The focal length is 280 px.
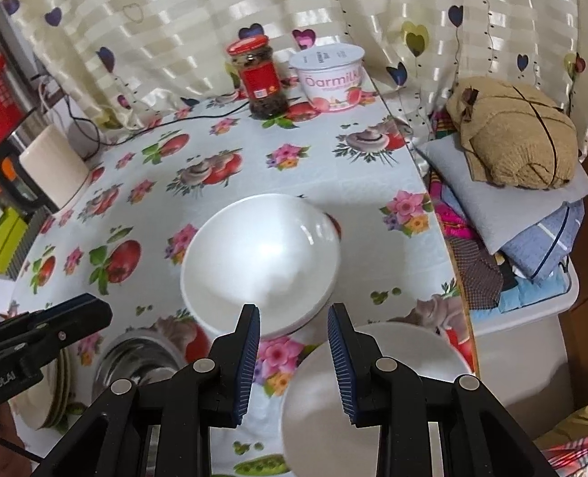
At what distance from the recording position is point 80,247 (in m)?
0.368

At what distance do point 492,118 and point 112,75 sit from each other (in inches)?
28.64

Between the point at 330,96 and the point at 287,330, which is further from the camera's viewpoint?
the point at 330,96

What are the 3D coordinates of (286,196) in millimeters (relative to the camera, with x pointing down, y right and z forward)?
(-31, -5, 205)

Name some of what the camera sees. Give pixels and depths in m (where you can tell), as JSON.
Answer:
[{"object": "kettle", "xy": [49, 169]}, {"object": "stacked white bowls", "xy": [259, 257], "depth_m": 0.221}, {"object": "steel bowl", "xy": [138, 362], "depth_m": 0.208}]

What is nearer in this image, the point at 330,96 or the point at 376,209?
the point at 376,209

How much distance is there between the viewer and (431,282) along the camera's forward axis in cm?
20.9

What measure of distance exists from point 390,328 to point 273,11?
50.6 cm

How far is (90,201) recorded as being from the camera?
1.463 ft

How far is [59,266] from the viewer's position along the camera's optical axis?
360 mm

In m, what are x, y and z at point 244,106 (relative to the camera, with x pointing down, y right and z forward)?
(-0.251, -0.093, 0.482)

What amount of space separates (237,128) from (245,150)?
0.078 meters

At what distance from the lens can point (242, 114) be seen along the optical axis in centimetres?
46.3

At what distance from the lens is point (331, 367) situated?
0.149 metres

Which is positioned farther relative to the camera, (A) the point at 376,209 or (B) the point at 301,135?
(B) the point at 301,135

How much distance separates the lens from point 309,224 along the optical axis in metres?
0.196

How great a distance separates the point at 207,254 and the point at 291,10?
45.8cm

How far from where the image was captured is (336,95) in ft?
1.202
